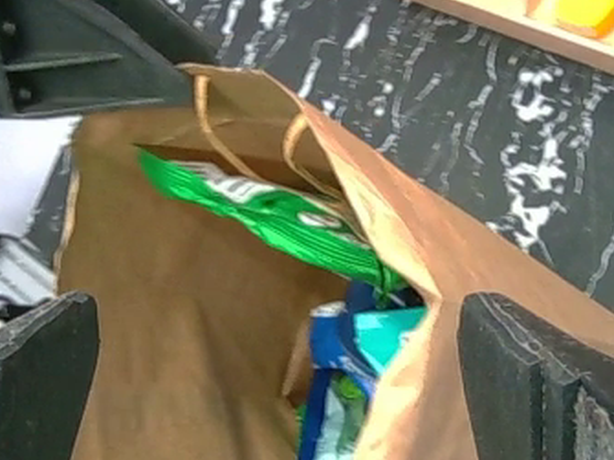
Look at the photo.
Along the viewing direction, how far away is point 490,240?
roughly 32.1 cm
From where the camera is, is point 330,240 the more distant one compared to point 98,208? True or false?
false
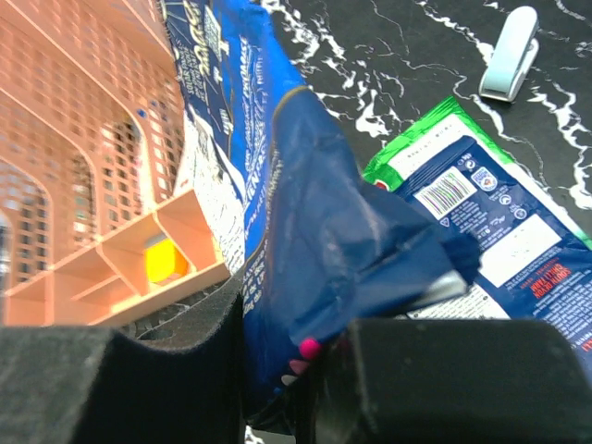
Along the viewing direction, how far away is point 499,118?
roughly 32.2 cm
From where the camera is, is point 565,232 the more distant one compared to point 172,251? True or false?
false
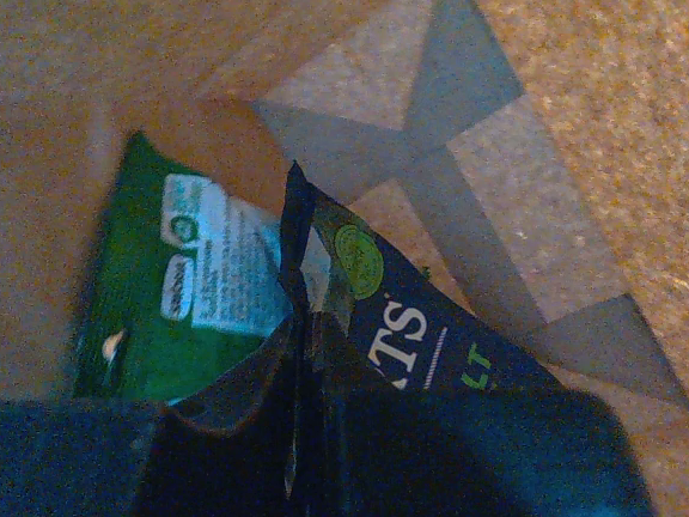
Along the viewing direction, how far away is point 25,511?
roughly 2.8 cm
From where the camera is, is point 142,503 the more distant one compared to point 247,321? True or false?
false
